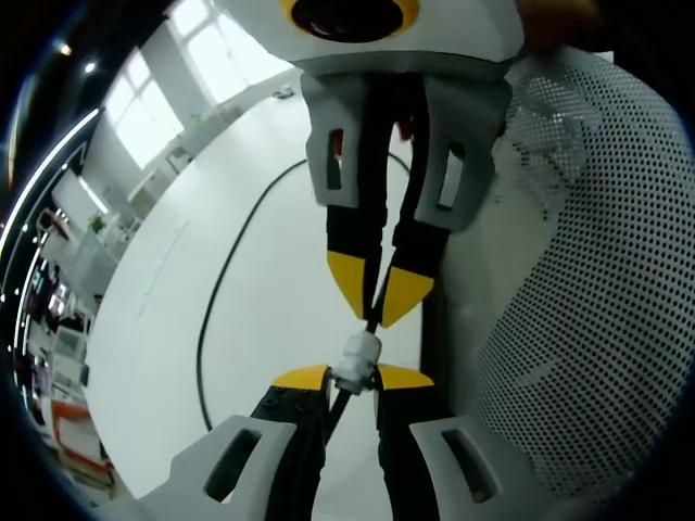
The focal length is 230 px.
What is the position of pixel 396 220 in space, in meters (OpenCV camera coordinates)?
(0.058, -0.053, 0.282)

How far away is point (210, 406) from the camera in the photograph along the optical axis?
0.201 meters

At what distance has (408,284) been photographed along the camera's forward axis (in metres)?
0.101

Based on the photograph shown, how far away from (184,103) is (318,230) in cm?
301.4

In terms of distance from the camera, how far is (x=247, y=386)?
0.682 feet

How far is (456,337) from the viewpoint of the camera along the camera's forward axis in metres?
0.185

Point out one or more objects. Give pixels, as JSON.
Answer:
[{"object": "small white plastic cable gland", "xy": [357, 356]}]

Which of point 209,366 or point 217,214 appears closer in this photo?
point 209,366

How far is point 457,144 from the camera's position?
67mm

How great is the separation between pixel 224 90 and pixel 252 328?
9.143ft

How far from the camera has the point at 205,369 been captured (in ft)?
0.763

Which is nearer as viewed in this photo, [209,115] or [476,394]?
[476,394]

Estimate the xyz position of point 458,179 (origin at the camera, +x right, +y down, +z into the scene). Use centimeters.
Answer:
(4.0, -3.1, 7.5)

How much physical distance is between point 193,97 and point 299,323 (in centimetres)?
298.8

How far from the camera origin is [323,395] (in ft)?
0.258

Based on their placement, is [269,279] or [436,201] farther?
[269,279]

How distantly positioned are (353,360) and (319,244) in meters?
0.209

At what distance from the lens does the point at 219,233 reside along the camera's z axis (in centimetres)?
39.6
